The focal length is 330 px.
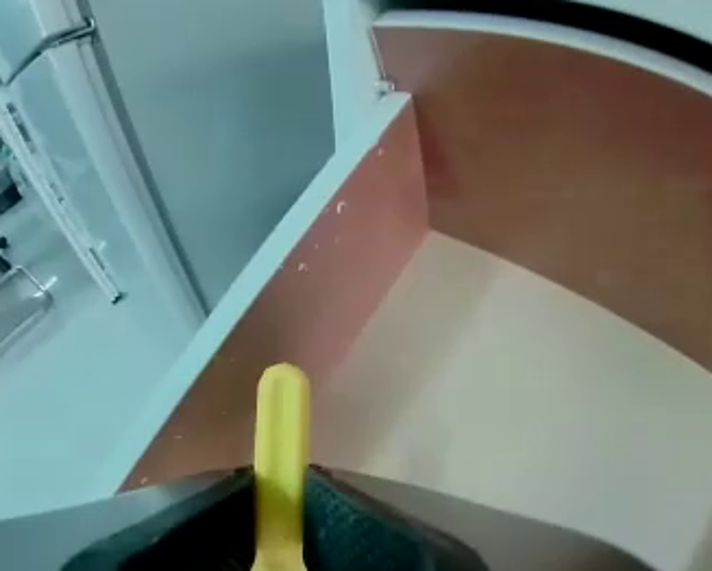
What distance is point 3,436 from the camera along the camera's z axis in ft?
1.70

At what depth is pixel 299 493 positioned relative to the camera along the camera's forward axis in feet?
0.32

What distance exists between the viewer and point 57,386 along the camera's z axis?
2.140ft

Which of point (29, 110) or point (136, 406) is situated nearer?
point (29, 110)

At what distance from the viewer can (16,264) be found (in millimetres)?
1054

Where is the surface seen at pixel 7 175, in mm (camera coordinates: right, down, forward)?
(-2457, -890, 1508)

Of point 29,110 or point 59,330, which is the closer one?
point 29,110

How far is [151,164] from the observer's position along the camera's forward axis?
0.34 m

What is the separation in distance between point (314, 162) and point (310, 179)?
1.37 inches

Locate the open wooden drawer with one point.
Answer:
(610, 395)

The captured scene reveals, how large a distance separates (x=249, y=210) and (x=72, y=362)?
2.473 ft

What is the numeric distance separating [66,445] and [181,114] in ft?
2.67

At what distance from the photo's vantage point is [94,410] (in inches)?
24.63

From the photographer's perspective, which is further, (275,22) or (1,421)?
(1,421)

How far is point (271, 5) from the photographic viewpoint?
39.0cm

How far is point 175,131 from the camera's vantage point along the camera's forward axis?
35.0 cm

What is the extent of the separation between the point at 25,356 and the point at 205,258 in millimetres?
895

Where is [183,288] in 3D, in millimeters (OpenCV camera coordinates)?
(-259, 2, 451)

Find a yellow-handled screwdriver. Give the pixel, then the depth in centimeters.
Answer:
(279, 491), 9.6 centimeters
